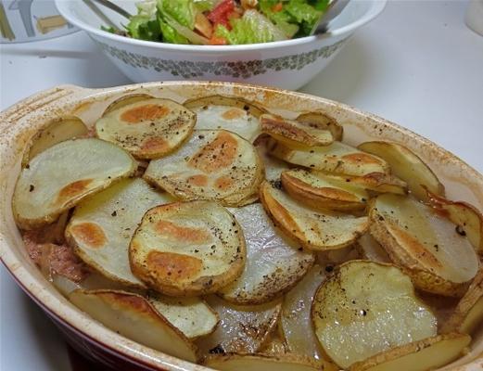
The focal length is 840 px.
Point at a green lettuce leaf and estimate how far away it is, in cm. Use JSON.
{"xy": [250, 30], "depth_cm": 70.1}
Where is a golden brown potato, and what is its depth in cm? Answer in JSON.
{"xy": [134, 321], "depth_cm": 42.5}
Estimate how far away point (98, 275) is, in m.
0.46
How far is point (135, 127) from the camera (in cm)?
54.5
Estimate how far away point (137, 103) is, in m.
0.56
